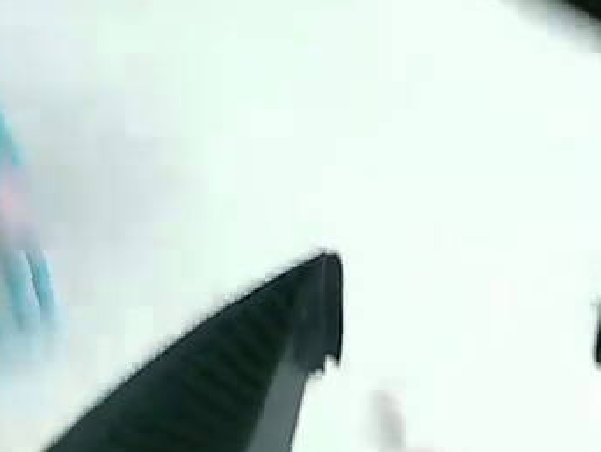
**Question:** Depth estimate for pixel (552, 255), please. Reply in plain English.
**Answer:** The depth is 38.5 cm.

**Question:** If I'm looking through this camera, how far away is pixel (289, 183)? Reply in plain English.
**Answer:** I'd say 37.1 cm.

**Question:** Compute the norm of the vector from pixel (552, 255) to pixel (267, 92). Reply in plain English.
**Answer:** Somewhere around 16.3 cm.

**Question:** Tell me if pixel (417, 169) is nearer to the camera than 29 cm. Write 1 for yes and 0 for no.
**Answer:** 0

